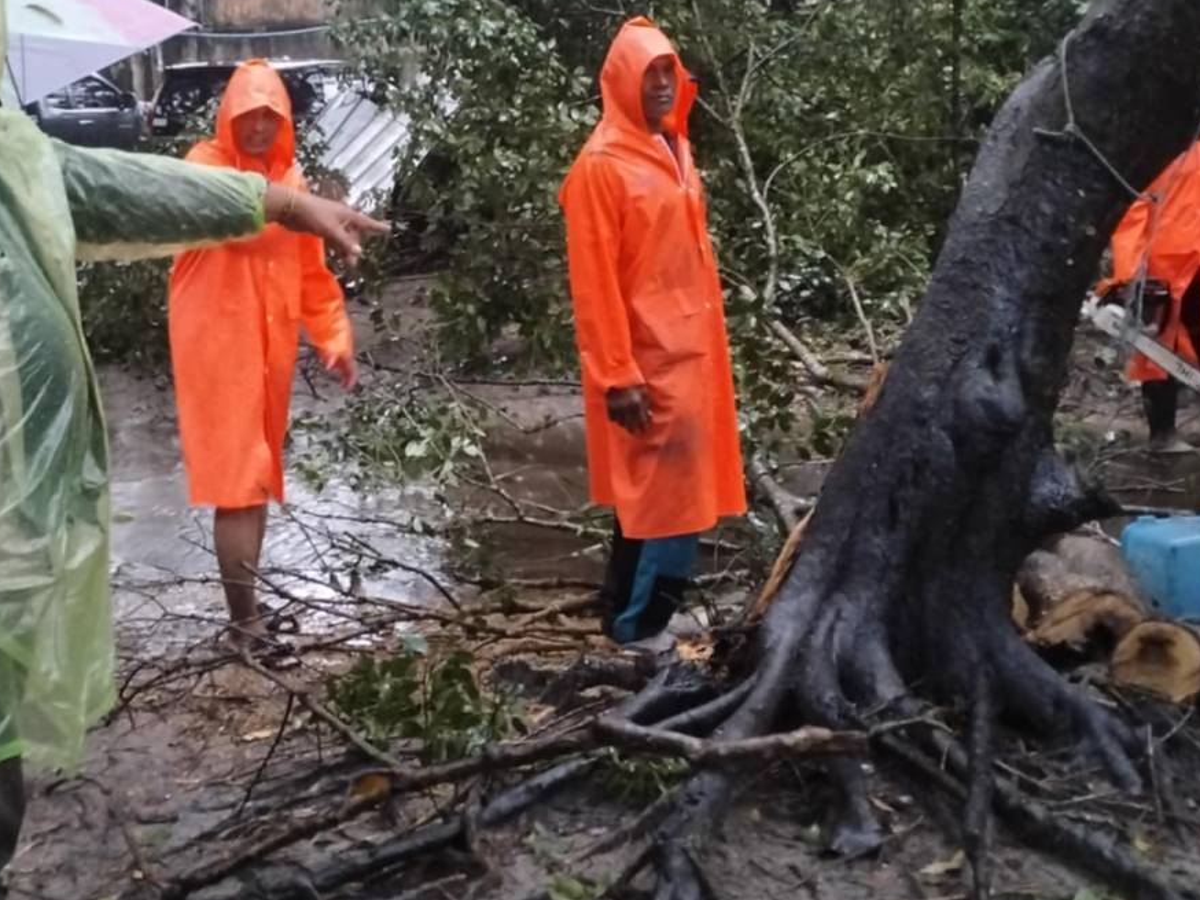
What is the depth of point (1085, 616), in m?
4.39
